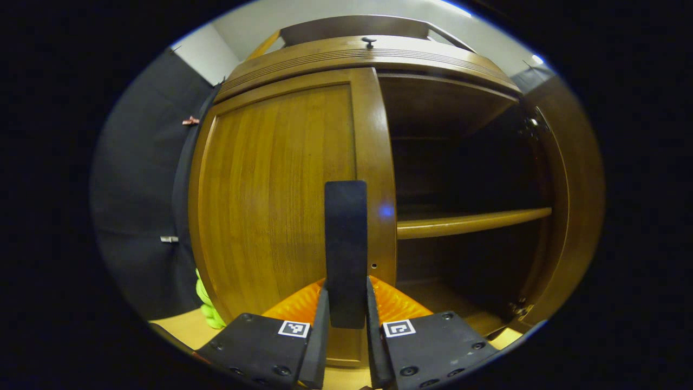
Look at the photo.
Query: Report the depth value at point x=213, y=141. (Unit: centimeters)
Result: ~19.4 cm.
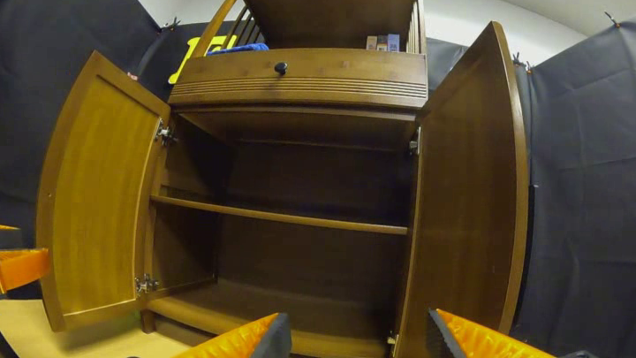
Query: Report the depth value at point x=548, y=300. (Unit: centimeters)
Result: ~72.1 cm.
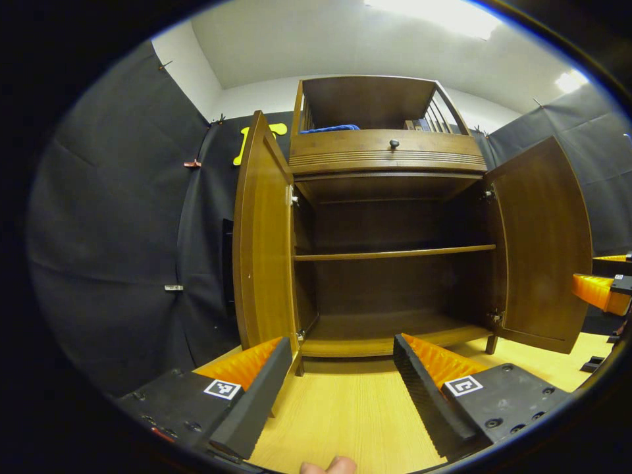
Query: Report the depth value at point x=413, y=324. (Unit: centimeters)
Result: ~64.9 cm.
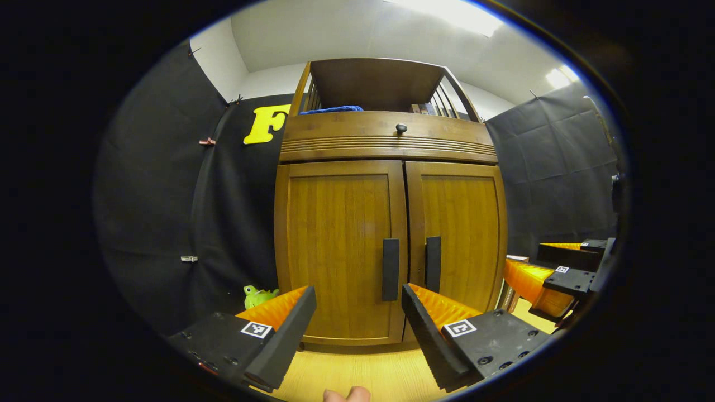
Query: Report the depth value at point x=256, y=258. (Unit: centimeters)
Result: ~76.7 cm.
